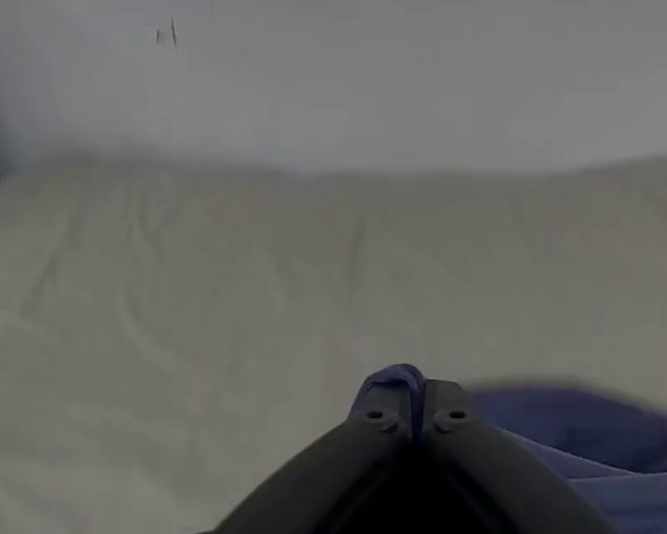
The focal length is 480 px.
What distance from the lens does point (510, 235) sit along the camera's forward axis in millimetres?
607

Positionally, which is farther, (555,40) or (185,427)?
(555,40)

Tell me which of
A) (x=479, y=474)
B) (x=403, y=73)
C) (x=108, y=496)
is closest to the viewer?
(x=479, y=474)

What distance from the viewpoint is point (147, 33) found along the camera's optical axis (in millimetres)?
823

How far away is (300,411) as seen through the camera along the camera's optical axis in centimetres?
40.6

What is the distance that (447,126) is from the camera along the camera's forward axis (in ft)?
2.708

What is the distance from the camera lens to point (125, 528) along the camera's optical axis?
0.316 meters

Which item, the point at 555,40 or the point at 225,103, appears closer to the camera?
the point at 555,40

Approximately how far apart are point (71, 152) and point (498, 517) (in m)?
1.171

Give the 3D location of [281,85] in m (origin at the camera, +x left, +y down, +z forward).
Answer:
(0.103, -0.328, 0.838)

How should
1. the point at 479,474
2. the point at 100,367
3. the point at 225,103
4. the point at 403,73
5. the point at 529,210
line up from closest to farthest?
the point at 479,474 → the point at 100,367 → the point at 529,210 → the point at 403,73 → the point at 225,103

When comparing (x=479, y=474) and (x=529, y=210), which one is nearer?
(x=479, y=474)

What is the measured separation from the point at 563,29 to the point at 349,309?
611 mm

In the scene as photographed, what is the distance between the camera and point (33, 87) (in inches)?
36.70

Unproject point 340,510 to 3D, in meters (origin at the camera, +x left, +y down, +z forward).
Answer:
(0.000, 0.040, 0.074)

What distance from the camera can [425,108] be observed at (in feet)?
2.674

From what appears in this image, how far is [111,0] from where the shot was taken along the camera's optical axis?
0.794 m

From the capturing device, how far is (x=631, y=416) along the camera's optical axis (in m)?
0.335

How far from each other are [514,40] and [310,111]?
395 millimetres

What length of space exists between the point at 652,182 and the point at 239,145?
30.52 inches

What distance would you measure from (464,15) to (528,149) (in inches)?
11.00

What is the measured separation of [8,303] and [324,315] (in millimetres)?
418

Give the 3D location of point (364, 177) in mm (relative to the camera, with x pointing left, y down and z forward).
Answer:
(-52, -154, 815)
